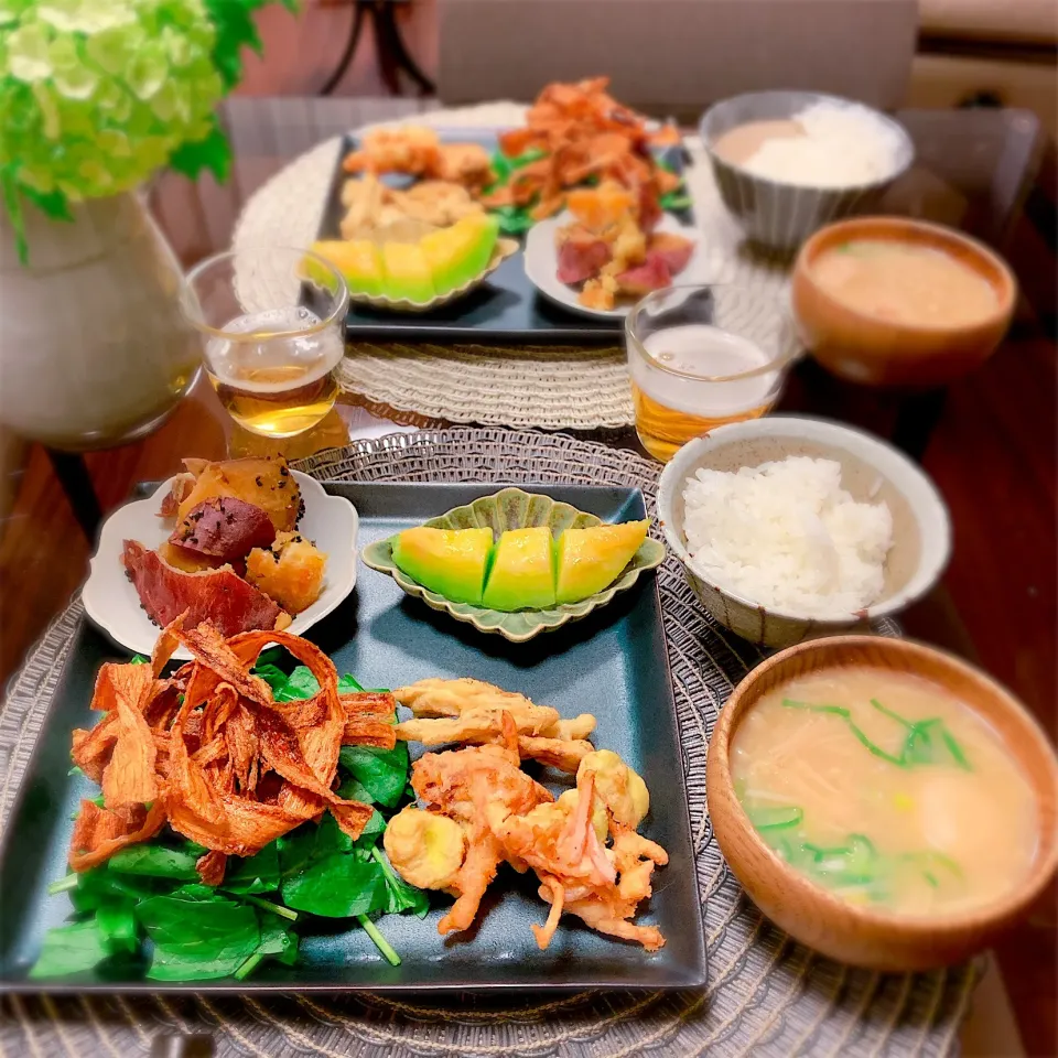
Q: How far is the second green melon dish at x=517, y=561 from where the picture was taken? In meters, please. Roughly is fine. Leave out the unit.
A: 0.62
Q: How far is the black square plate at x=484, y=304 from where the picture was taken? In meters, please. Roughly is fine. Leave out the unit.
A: 0.82
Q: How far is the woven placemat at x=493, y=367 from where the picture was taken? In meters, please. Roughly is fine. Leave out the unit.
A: 0.79
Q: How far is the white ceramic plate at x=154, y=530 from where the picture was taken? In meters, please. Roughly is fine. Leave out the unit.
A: 0.64
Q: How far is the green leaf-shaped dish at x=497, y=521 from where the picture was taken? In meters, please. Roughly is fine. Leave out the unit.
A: 0.66
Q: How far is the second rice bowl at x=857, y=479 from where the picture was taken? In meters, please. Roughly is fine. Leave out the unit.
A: 0.64
